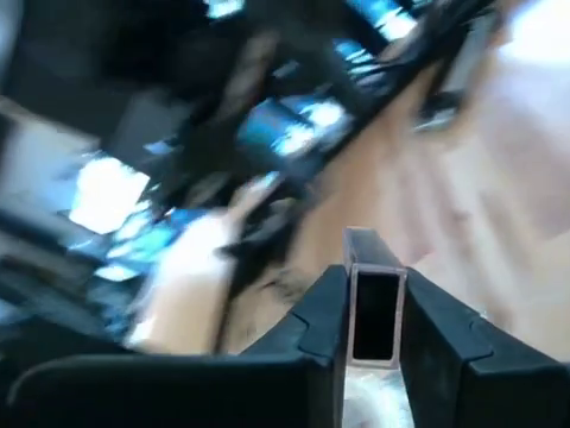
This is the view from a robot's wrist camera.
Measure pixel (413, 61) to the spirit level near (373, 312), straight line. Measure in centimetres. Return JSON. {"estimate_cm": 53.7}
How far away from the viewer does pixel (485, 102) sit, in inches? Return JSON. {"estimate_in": 15.2}
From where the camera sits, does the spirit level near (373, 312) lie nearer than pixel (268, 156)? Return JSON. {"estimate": true}
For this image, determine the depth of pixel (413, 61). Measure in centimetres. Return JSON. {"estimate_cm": 53.7}
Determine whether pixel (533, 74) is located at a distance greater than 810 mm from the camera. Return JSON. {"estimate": false}
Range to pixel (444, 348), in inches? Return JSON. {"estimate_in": 2.4}
